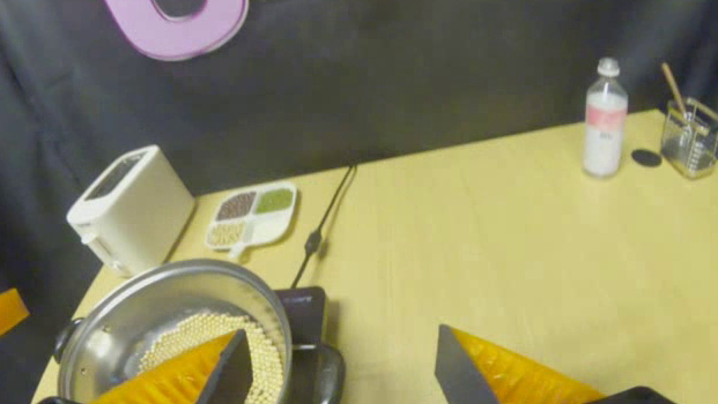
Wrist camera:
### Does the surface at (302, 15) or the surface at (606, 62) sit farther from the camera? Tell me briefly.
The surface at (302, 15) is further.

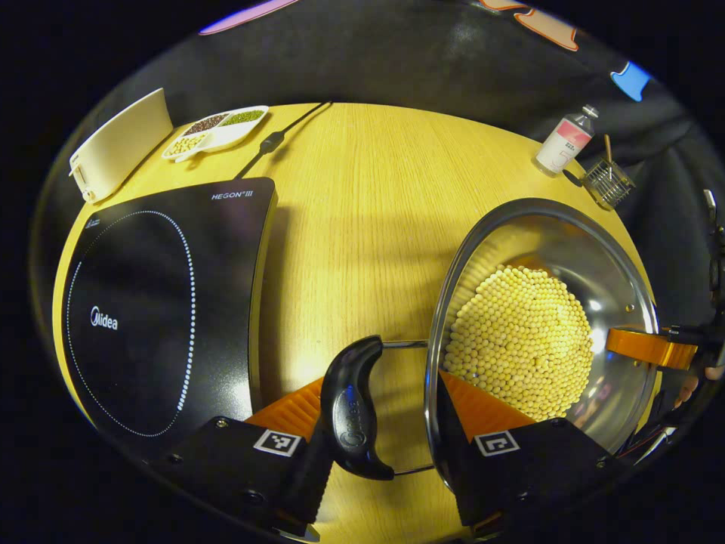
### Does the surface at (479, 372) or the surface at (502, 119) sit farther from the camera? Tell me briefly.
The surface at (502, 119) is further.

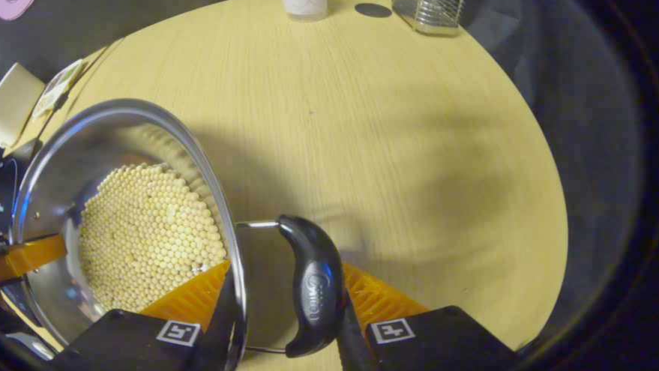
### Does the surface at (131, 169) or the surface at (237, 279) sit farther from the camera? Tell me briefly.
The surface at (131, 169) is further.

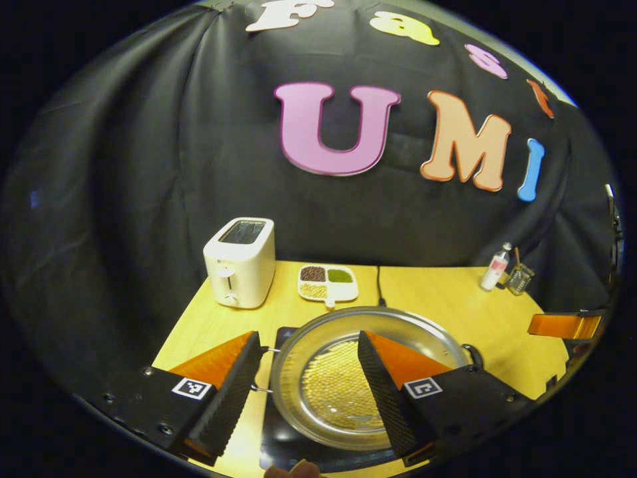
### Does the surface at (364, 326) or the surface at (263, 115) sit farther from the camera? Tell me briefly.
The surface at (263, 115) is further.

